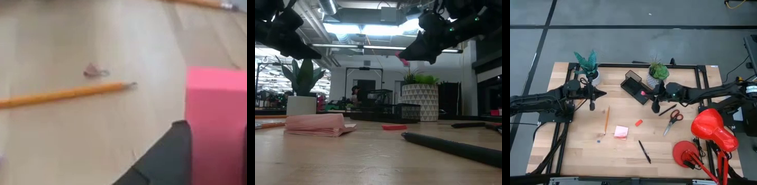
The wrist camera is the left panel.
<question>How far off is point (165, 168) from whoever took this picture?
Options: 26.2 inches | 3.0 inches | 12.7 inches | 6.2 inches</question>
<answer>3.0 inches</answer>
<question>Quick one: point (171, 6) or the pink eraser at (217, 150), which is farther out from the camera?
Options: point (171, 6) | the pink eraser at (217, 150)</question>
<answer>point (171, 6)</answer>
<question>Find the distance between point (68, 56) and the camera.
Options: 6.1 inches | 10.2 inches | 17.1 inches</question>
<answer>17.1 inches</answer>
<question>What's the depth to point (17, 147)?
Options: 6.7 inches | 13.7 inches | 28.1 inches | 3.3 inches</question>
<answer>13.7 inches</answer>
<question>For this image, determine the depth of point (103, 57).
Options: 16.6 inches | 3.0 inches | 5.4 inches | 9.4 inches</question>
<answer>16.6 inches</answer>
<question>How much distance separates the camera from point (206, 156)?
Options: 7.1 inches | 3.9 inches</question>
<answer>3.9 inches</answer>
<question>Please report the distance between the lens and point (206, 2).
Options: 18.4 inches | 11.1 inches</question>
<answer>18.4 inches</answer>
